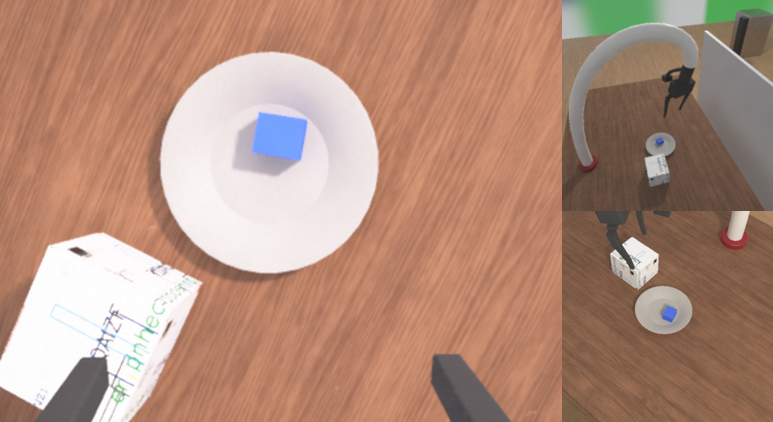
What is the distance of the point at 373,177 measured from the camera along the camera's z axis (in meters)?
0.373

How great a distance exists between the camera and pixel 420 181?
387 mm

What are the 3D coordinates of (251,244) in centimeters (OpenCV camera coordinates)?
(-2.2, 2.5, 39.1)

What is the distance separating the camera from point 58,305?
1.104 feet

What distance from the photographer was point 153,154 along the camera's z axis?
405 mm

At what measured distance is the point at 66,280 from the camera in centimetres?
33.5

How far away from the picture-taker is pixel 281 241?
39.0 cm

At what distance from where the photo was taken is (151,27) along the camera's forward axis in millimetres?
398

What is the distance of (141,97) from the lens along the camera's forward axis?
40.3 cm

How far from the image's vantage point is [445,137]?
383mm
